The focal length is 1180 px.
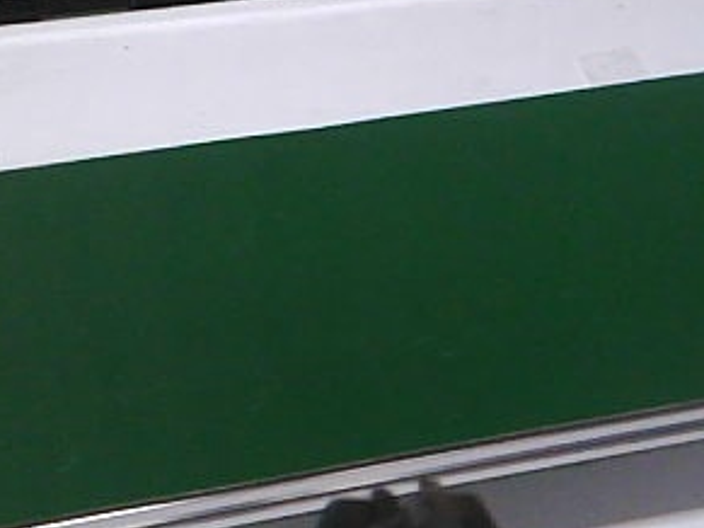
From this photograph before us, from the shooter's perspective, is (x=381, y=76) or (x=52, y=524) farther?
(x=381, y=76)

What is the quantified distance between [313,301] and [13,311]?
0.098 meters

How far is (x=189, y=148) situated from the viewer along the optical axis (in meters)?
0.443

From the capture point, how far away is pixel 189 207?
424 mm

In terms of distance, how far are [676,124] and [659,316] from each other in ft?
0.309

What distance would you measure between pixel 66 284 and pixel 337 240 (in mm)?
92

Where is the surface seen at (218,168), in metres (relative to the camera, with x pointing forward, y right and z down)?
(0.436, -0.048, -0.035)

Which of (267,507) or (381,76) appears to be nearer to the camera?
(267,507)

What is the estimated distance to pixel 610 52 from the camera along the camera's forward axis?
583mm

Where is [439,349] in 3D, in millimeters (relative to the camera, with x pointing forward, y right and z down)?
(380, 28, 28)

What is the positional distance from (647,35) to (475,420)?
0.988ft

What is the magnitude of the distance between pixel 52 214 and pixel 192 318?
71mm

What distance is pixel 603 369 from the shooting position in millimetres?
373

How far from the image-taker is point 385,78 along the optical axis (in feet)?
1.877

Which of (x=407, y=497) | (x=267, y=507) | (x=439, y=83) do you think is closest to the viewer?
(x=407, y=497)

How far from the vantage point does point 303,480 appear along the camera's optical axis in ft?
1.153

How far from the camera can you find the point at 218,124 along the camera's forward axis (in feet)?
1.813

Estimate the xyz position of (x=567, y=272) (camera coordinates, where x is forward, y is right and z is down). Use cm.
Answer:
(40.0, 7.3, 0.3)

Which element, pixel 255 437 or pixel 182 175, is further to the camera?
pixel 182 175

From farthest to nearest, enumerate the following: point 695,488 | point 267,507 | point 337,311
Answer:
point 695,488, point 337,311, point 267,507

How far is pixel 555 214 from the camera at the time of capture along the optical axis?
41.8 cm

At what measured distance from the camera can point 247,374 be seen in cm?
37.5

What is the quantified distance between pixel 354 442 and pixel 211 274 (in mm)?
83
